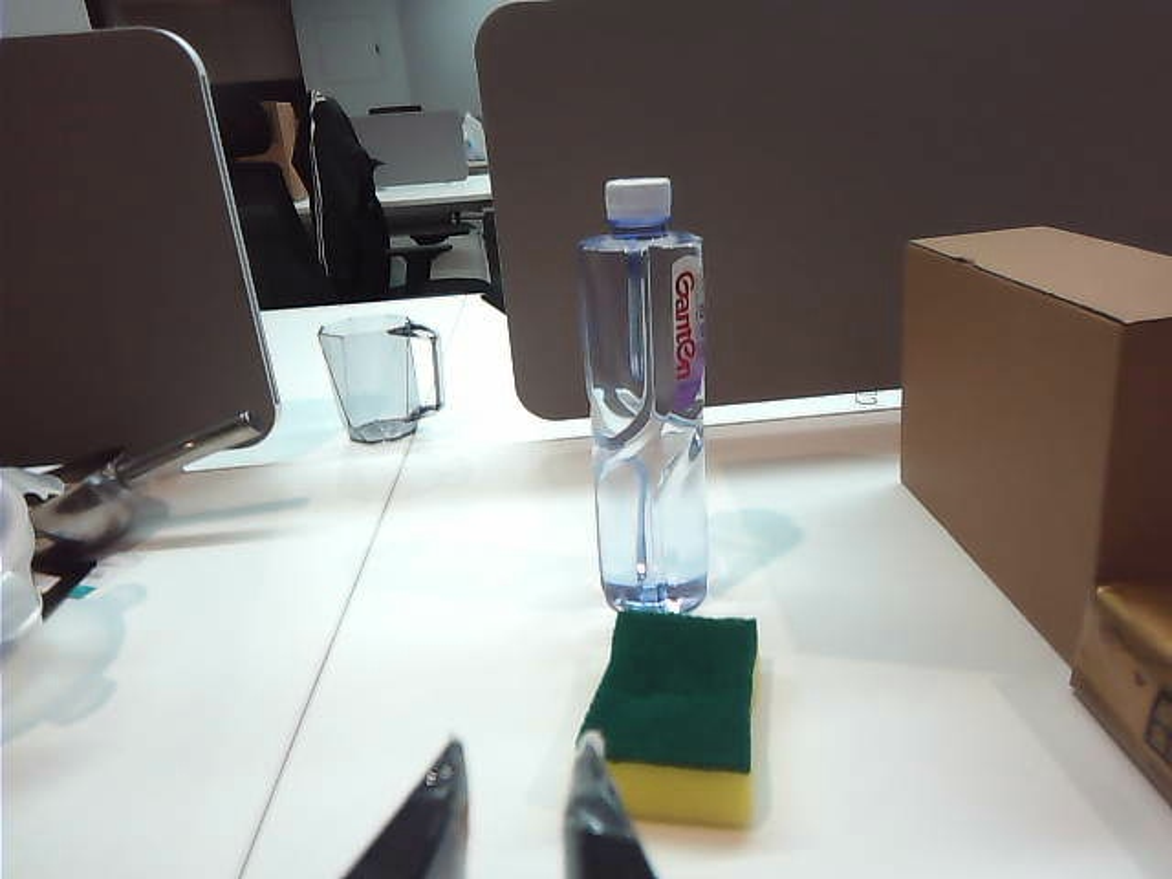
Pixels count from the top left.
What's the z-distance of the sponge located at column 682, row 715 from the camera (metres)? 0.348m
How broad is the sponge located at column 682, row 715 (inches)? 2.7in
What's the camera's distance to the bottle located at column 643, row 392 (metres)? 0.416m
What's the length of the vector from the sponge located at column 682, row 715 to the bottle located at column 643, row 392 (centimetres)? 15.5cm
